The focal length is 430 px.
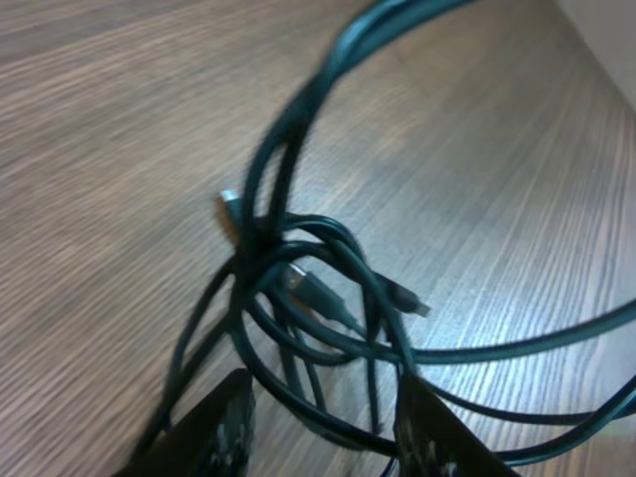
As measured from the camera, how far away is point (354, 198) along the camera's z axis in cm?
27.6

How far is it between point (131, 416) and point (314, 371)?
8.6 cm

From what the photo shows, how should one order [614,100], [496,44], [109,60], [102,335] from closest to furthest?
1. [102,335]
2. [109,60]
3. [496,44]
4. [614,100]

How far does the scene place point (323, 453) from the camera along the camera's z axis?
0.21 metres

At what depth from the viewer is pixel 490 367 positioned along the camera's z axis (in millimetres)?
290

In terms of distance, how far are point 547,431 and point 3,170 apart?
0.36 meters

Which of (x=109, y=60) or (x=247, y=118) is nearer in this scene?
(x=109, y=60)

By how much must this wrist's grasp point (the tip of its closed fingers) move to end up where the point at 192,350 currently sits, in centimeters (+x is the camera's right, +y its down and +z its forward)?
(-5.7, 1.6, 9.6)

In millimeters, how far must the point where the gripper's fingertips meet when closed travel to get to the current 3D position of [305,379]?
125

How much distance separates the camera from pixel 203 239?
8.37 inches

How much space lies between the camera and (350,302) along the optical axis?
0.24 m

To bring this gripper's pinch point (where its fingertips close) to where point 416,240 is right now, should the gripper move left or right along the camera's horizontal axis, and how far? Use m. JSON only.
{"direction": "right", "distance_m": 0.066}

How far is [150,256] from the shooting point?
19.6 cm

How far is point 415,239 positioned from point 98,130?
19.9cm

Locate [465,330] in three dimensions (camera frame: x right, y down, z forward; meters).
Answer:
(0.101, 0.063, 0.290)

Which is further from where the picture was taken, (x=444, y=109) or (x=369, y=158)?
(x=444, y=109)

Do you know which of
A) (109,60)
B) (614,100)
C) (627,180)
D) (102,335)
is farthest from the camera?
(614,100)

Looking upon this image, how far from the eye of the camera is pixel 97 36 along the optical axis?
22.0 centimetres

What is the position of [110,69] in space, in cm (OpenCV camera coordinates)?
(-10.4, -8.5, 21.7)

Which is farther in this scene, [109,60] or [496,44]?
[496,44]

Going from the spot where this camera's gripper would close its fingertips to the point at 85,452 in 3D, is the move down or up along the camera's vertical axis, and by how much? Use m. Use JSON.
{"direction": "down", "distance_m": 0.045}

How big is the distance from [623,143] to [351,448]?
624mm

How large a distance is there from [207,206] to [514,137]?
1.112 ft

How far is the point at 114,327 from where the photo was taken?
0.18 m

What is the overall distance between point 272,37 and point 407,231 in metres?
0.16

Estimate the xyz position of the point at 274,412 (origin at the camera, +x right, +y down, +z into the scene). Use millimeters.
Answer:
(-20, 81, 201)

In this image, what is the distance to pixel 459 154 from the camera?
359 mm
